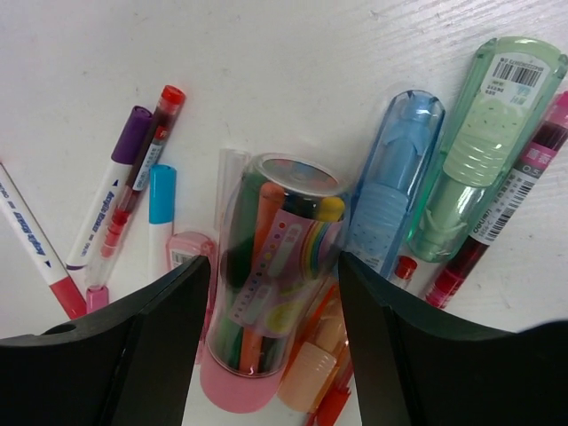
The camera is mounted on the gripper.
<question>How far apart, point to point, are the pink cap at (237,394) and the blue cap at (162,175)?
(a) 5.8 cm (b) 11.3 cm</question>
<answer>(b) 11.3 cm</answer>
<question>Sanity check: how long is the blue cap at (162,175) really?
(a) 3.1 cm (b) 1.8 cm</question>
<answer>(a) 3.1 cm</answer>
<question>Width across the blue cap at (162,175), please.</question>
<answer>1.2 cm</answer>
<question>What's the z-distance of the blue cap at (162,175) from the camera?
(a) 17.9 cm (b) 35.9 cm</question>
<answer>(a) 17.9 cm</answer>
